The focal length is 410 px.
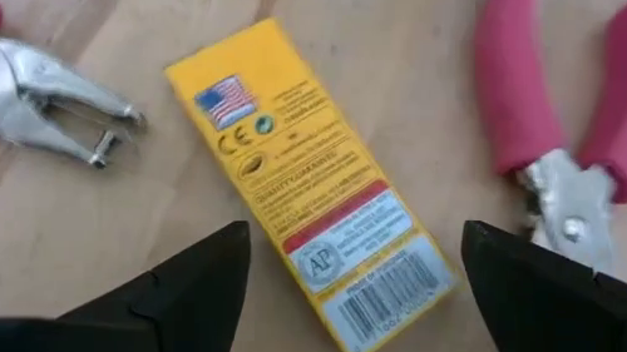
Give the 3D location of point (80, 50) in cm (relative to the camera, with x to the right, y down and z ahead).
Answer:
(-7.4, -4.0, 12.9)

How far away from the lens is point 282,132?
11.5 cm

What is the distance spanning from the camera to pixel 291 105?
0.387ft

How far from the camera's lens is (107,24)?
0.434 ft

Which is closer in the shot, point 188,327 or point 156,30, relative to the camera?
point 188,327

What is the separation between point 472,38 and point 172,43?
104 millimetres

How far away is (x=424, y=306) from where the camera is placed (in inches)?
4.09

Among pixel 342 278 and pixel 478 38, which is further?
pixel 478 38

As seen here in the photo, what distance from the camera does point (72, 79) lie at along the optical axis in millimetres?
112

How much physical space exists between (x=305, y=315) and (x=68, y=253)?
2.63 inches

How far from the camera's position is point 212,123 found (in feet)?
0.375

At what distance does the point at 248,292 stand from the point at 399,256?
42mm

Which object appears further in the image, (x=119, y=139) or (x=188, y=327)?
(x=119, y=139)

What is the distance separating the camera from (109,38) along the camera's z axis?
0.429 feet

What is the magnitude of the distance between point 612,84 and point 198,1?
0.142 meters

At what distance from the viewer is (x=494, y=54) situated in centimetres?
12.4

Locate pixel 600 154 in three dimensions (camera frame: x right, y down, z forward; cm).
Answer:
(8.6, -0.6, 12.0)

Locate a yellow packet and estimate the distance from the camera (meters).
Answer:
(315,196), 0.110 meters
